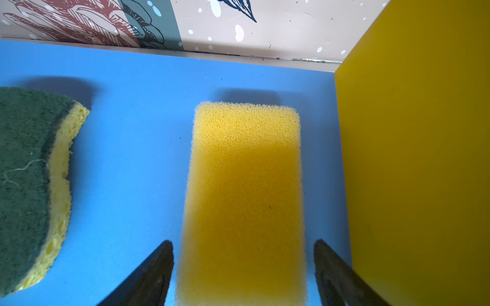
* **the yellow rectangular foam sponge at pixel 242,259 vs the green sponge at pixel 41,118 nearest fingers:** The yellow rectangular foam sponge.
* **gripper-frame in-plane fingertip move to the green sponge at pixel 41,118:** Left by 12.6 cm, up by 5.6 cm.
